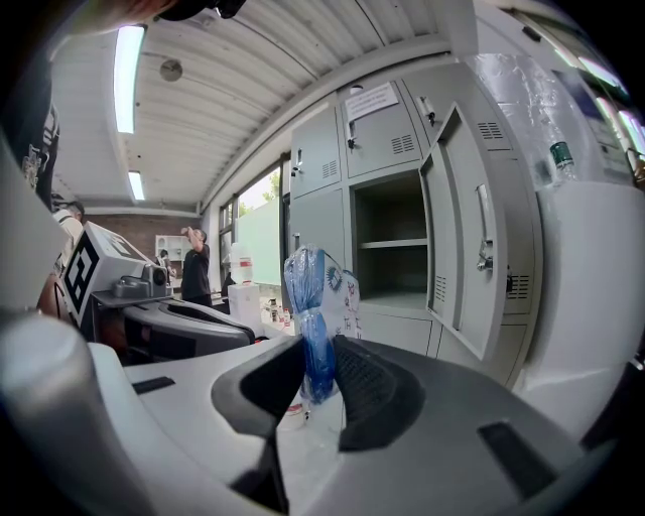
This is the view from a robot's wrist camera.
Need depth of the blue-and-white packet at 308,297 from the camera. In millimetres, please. Roughly 114 mm from the viewpoint.
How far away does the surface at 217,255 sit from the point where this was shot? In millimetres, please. Estimated at 3348 mm.
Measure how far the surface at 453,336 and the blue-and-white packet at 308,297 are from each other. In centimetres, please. Around 46.6 cm.
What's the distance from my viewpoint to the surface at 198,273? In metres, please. Roughly 1.416 m from the viewpoint.
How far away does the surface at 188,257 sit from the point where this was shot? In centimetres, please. Approximately 142.2 cm.
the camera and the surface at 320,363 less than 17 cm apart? yes
